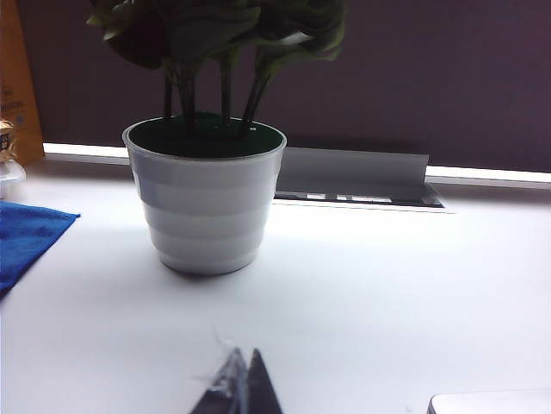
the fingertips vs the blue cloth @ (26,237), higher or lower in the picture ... Lower.
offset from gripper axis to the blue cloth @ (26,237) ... 27.8 centimetres left / 16.1 centimetres down.
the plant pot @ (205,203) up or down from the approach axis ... Down.
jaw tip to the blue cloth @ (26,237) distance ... 43.8 centimetres.
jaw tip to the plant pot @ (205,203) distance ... 26.5 centimetres.
